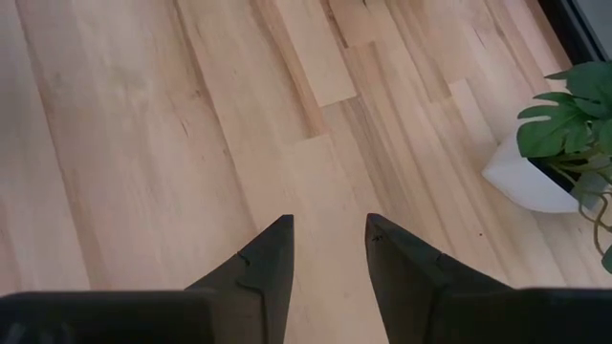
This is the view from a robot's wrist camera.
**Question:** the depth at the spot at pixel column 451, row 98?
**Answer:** Approximately 31.9 cm.

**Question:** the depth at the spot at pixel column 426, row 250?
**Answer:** Approximately 7.7 cm.

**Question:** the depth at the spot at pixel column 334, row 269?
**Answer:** Approximately 27.1 cm.

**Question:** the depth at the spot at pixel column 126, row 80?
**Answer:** Approximately 28.2 cm.

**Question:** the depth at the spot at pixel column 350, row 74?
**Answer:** Approximately 31.0 cm.

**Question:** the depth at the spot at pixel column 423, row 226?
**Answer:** Approximately 28.9 cm.

